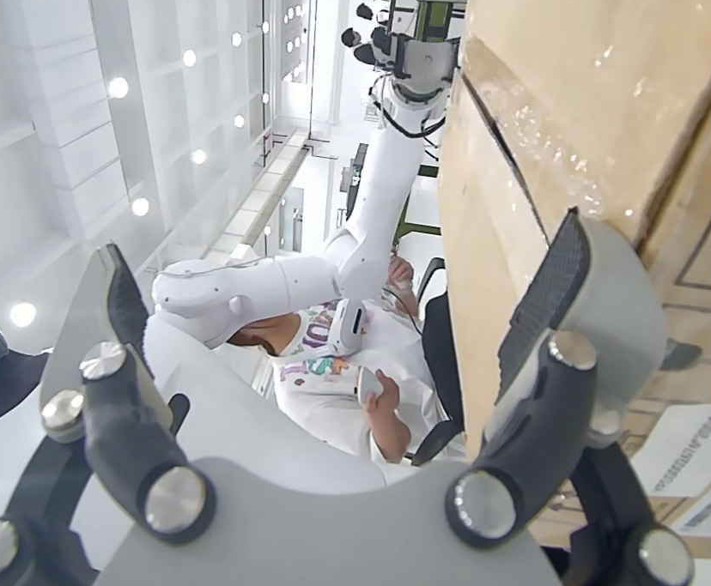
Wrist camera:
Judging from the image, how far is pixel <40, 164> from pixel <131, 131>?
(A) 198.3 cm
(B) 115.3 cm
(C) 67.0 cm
(B) 115.3 cm

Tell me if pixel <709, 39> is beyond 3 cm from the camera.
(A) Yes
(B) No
(A) Yes

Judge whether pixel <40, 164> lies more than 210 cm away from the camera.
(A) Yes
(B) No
(A) Yes

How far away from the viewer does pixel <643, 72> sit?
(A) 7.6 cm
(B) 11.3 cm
(A) 7.6 cm

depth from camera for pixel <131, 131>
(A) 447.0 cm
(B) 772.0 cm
(A) 447.0 cm

